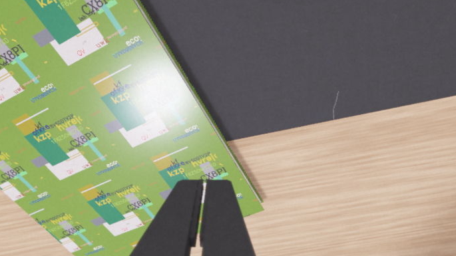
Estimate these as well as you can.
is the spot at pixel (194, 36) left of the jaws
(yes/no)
yes
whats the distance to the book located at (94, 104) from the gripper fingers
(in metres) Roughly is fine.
0.12 metres
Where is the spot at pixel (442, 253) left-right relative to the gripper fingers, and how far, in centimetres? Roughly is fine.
right by 18 centimetres
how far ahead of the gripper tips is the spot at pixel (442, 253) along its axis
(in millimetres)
101 millimetres
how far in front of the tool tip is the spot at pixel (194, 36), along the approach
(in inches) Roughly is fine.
4 inches
